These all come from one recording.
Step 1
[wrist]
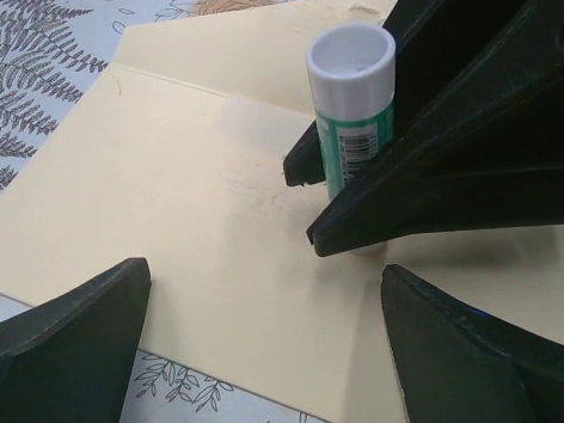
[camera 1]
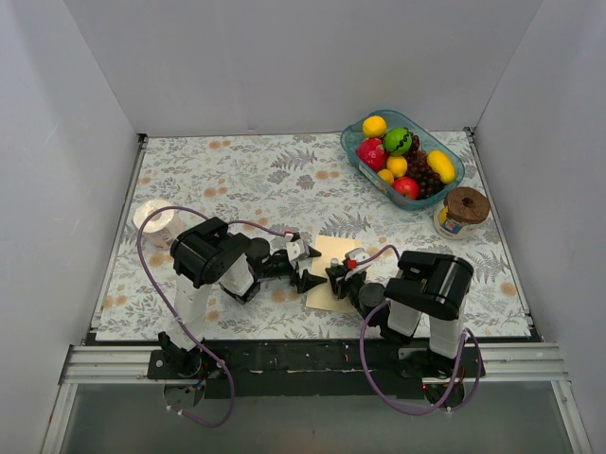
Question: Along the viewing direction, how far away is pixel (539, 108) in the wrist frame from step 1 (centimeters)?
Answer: 10.3 centimeters

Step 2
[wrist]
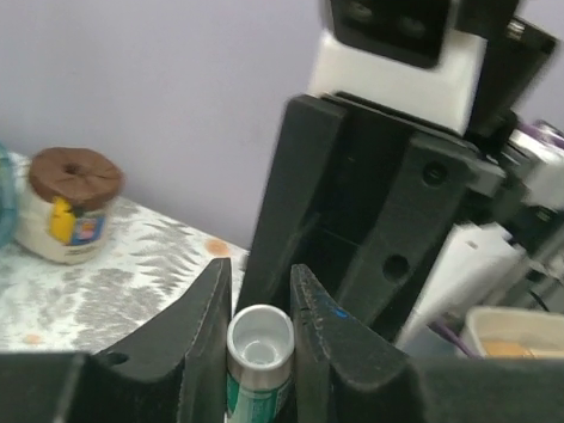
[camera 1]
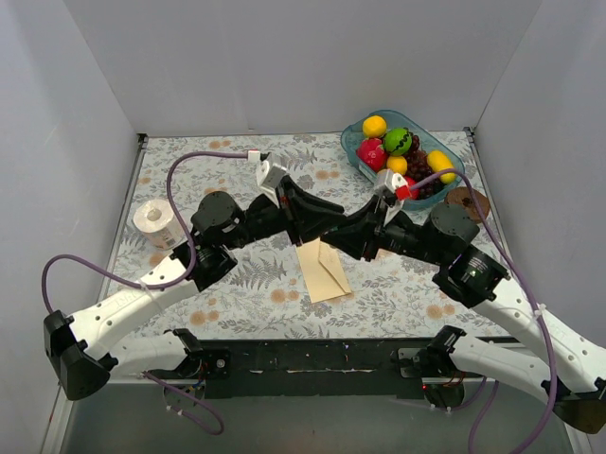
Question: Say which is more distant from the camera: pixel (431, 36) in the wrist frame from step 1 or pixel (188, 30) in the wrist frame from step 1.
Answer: Pixel (188, 30) in the wrist frame from step 1

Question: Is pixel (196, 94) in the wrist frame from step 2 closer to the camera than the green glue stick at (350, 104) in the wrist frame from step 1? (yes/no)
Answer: No

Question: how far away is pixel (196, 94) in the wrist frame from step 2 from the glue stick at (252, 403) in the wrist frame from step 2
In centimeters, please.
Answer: 61.3 centimeters

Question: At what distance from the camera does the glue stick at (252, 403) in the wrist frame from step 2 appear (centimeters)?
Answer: 12.3 centimeters

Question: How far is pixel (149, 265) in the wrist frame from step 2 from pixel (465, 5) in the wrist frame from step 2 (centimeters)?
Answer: 59.8 centimeters

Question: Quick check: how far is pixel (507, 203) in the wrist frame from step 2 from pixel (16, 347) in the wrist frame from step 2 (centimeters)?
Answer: 50.1 centimeters

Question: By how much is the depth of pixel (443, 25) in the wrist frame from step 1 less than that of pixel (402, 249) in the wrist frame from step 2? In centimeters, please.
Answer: 3.3 centimeters

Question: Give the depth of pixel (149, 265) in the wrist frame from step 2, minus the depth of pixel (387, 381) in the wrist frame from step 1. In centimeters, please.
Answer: 52.9 centimeters

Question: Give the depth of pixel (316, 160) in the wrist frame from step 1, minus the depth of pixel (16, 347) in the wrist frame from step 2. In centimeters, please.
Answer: -35.6 centimeters

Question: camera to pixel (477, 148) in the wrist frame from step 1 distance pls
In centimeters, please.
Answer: 11.3 centimeters

